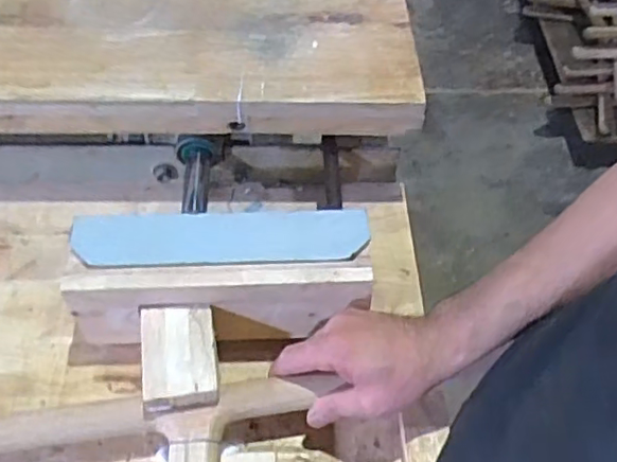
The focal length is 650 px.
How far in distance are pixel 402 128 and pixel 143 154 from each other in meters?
0.278

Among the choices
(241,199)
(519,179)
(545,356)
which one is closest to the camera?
(545,356)

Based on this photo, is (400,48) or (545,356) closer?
(545,356)

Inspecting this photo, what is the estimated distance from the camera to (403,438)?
0.556 meters

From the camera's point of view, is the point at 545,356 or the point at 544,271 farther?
the point at 544,271

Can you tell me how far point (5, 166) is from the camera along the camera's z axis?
2.331 feet

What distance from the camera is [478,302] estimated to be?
48.8cm

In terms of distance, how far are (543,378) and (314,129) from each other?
0.391 meters

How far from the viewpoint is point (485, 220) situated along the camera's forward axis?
171.3 cm

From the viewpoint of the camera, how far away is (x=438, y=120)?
6.090ft

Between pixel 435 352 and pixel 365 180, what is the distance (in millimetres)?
294

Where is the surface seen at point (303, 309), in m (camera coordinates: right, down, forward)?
(-0.004, 0.069, 0.564)

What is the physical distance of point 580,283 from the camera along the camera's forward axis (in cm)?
46.5

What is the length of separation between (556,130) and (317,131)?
137.6 centimetres

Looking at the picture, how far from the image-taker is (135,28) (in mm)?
675

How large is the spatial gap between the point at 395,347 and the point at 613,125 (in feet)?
4.548

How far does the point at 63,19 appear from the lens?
68.2 centimetres

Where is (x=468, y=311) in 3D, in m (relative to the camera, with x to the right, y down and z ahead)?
(0.120, 0.060, 0.489)

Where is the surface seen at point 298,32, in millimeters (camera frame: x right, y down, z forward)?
(-10, -207, 676)

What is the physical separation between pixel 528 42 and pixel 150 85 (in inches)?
66.44

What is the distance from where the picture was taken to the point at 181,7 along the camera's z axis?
27.75 inches

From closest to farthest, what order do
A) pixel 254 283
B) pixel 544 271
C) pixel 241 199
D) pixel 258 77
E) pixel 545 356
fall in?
pixel 545 356 → pixel 544 271 → pixel 254 283 → pixel 258 77 → pixel 241 199

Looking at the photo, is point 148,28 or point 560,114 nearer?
point 148,28
